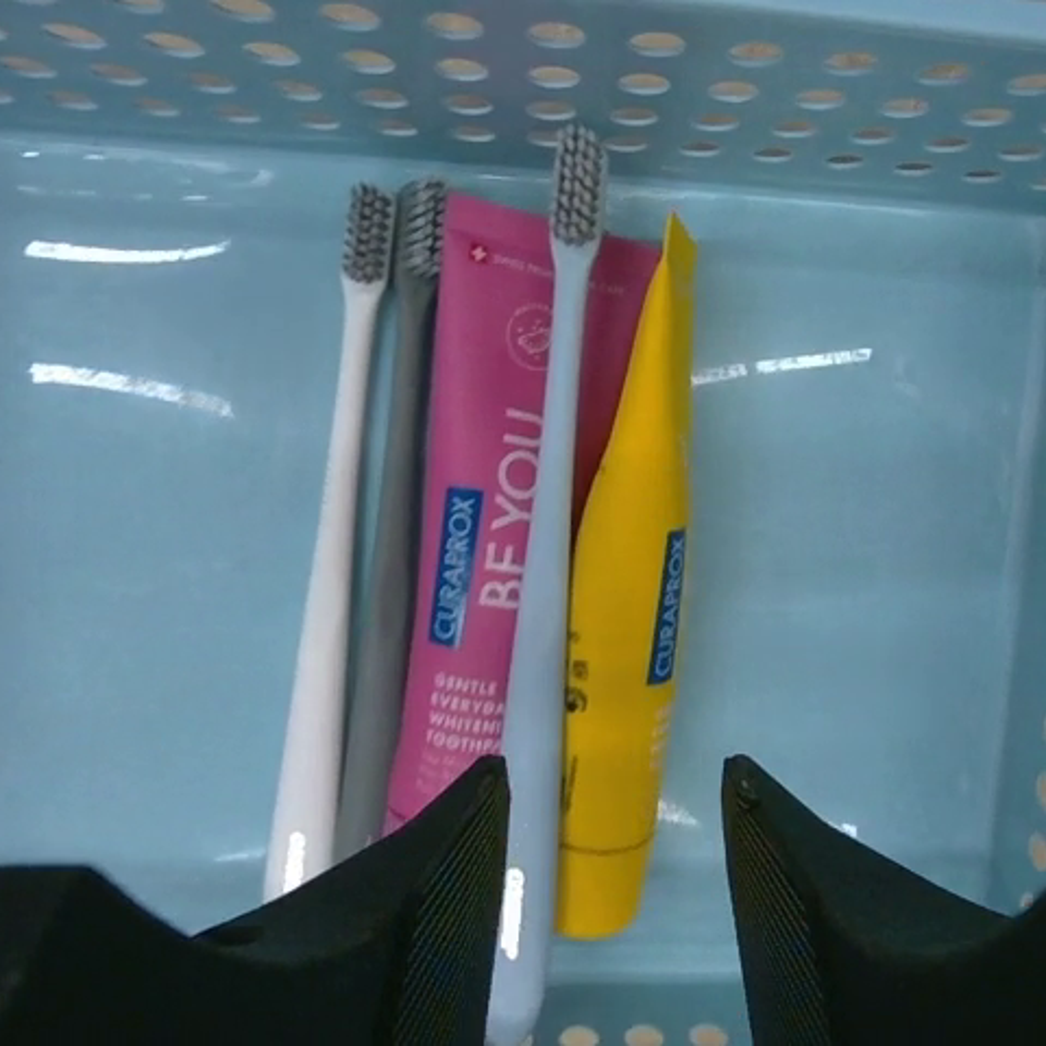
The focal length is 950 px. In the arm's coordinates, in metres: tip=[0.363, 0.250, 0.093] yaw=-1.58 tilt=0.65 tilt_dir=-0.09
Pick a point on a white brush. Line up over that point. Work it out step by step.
White brush: pixel (325, 613)
Where the gripper would land: (603, 695)
Offset right in the image ≈ -0.059 m
Offset up in the image ≈ 0.013 m
Image right, in the arm's axes = (cos(yaw), sin(yaw)) = (cos(-1.58), sin(-1.58)) = (-0.009, -1.000)
Image up, in the arm's axes = (-sin(yaw), cos(yaw)) = (1.000, -0.009)
Move = offset right · image right + offset up · image up = -0.059 · (-0.009, -1.000) + 0.013 · (1.000, -0.009) = (0.014, 0.059) m
Goal = tip + move = (0.363, 0.250) + (0.014, 0.059) = (0.377, 0.309) m
Length of the move = √(0.014² + 0.059²) = 0.061 m
Already lined up (within 0.02 m)? 0.061 ≥ 0.02, so no
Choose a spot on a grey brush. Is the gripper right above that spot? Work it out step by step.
Grey brush: pixel (391, 548)
Where the gripper would land: (603, 695)
Offset right in the image ≈ -0.044 m
Offset up in the image ≈ 0.028 m
Image right, in the arm's axes = (cos(yaw), sin(yaw)) = (cos(-1.58), sin(-1.58)) = (-0.009, -1.000)
Image up, in the arm's axes = (-sin(yaw), cos(yaw)) = (1.000, -0.009)
Move = offset right · image right + offset up · image up = -0.044 · (-0.009, -1.000) + 0.028 · (1.000, -0.009) = (0.028, 0.044) m
Goal = tip + move = (0.363, 0.250) + (0.028, 0.044) = (0.391, 0.294) m
Length of the move = √(0.028² + 0.044²) = 0.052 m
Lined up (within 0.02 m)? 0.052 ≥ 0.02, so no
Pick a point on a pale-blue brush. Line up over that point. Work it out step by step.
Pale-blue brush: pixel (548, 502)
Where the gripper would land: (603, 695)
Offset right in the image ≈ -0.010 m
Offset up in the image ≈ 0.038 m
Image right, in the arm's axes = (cos(yaw), sin(yaw)) = (cos(-1.58), sin(-1.58)) = (-0.009, -1.000)
Image up, in the arm's axes = (-sin(yaw), cos(yaw)) = (1.000, -0.009)
Move = offset right · image right + offset up · image up = -0.010 · (-0.009, -1.000) + 0.038 · (1.000, -0.009) = (0.038, 0.010) m
Goal = tip + move = (0.363, 0.250) + (0.038, 0.010) = (0.401, 0.260) m
Length of the move = √(0.038² + 0.010²) = 0.039 m
Already lined up (within 0.02 m)? 0.039 ≥ 0.02, so no
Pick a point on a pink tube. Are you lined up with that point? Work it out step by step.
Pink tube: pixel (487, 548)
Where the gripper would land: (603, 695)
Offset right in the image ≈ -0.023 m
Offset up in the image ≈ 0.029 m
Image right, in the arm's axes = (cos(yaw), sin(yaw)) = (cos(-1.58), sin(-1.58)) = (-0.009, -1.000)
Image up, in the arm's axes = (-sin(yaw), cos(yaw)) = (1.000, -0.009)
Move = offset right · image right + offset up · image up = -0.023 · (-0.009, -1.000) + 0.029 · (1.000, -0.009) = (0.029, 0.023) m
Goal = tip + move = (0.363, 0.250) + (0.029, 0.023) = (0.392, 0.273) m
Length of the move = √(0.029² + 0.023²) = 0.037 m
Lined up (within 0.02 m)? 0.037 ≥ 0.02, so no
